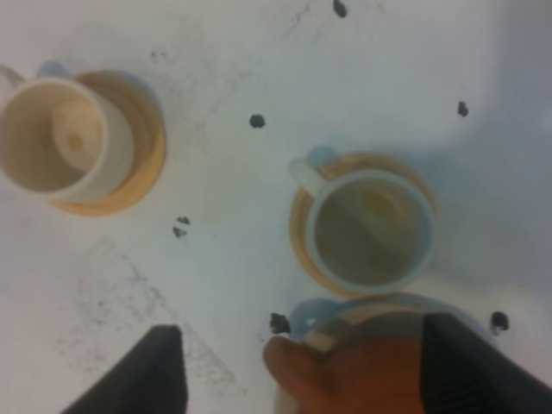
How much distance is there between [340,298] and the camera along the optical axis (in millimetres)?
263

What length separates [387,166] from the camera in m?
0.261

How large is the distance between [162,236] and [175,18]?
112mm

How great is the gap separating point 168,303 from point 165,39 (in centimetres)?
13.5

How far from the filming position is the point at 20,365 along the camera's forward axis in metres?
0.271

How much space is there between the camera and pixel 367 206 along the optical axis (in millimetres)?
258

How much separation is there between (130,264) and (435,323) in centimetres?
19.4

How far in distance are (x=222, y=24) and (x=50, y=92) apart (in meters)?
0.090

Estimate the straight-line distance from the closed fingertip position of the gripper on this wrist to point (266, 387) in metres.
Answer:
0.158

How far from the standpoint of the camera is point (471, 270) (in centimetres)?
26.1

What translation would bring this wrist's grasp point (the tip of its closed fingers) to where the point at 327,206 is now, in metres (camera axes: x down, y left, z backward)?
(-0.031, -0.021, -0.132)

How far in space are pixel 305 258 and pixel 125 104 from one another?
11.9 centimetres

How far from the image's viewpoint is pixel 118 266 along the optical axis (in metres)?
0.270

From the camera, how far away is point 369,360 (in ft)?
0.716

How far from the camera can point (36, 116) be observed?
0.835ft

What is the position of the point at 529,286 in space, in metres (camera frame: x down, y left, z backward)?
(0.038, -0.123, -0.260)

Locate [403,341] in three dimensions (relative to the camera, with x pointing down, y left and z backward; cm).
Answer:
(5.8, -5.4, -22.9)

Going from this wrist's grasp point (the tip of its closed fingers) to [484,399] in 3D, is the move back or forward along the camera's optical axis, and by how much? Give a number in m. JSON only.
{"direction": "back", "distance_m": 0.035}

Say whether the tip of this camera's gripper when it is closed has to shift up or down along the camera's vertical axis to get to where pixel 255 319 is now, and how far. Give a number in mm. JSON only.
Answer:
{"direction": "down", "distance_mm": 26}

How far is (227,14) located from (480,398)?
0.232 metres

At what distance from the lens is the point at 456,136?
0.263m

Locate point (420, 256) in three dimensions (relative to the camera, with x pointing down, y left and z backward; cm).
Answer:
(2.1, -6.2, -22.9)
